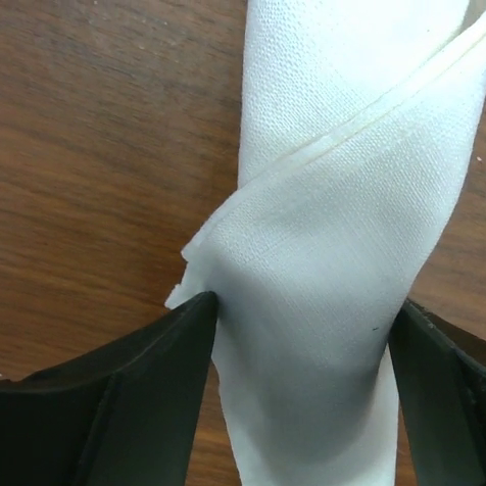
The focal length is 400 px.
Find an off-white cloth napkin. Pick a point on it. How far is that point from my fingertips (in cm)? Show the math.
Where the fingertips would meet: at (298, 299), depth ≈ 14.9 cm
Off-white cloth napkin: at (362, 97), depth ≈ 10.6 cm
Ahead = object depth − fingertip depth = 10.6 − 14.9 = -4.3 cm
Right of the fingertips ≈ 1.7 cm
Down from the fingertips ≈ -5.9 cm
Total distance = √(ahead² + right² + down²) = √((-4.3)² + 1.7² + (-5.9)²) = 7.5 cm
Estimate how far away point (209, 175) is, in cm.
13.8
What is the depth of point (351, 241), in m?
0.114
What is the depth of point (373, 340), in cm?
12.4
